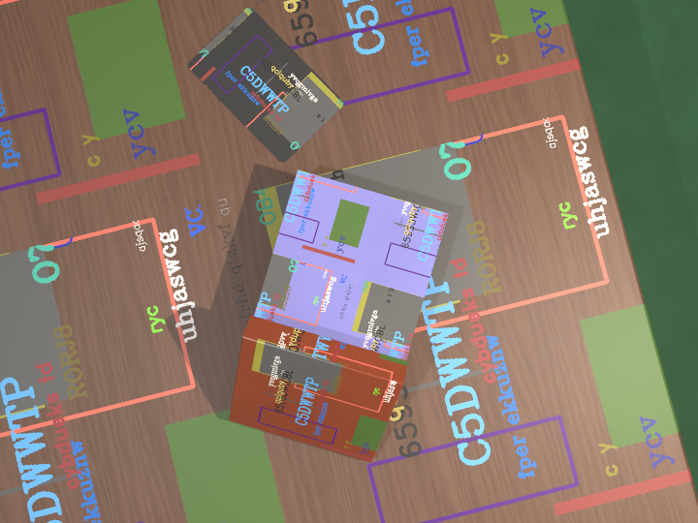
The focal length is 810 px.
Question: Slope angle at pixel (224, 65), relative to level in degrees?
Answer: 0

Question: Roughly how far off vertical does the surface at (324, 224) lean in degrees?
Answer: 90

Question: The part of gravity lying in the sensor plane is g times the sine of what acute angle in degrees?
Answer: 3

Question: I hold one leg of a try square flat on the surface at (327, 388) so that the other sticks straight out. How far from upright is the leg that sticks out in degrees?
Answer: 47

